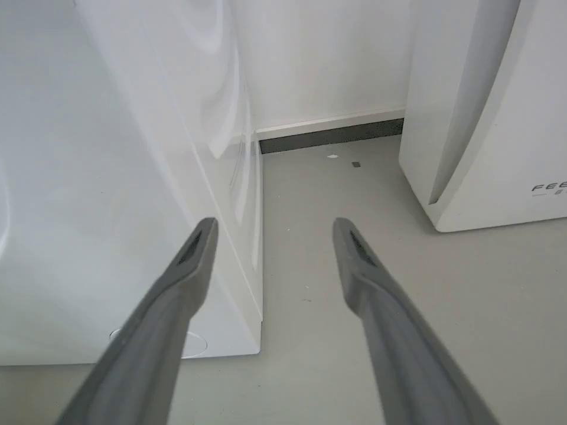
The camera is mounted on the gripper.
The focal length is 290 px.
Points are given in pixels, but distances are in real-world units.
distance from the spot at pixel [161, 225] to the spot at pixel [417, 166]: 47.3 cm
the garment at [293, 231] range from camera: Not in the image
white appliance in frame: Yes
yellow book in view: No
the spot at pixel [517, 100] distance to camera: 32.1 cm
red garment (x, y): Not found
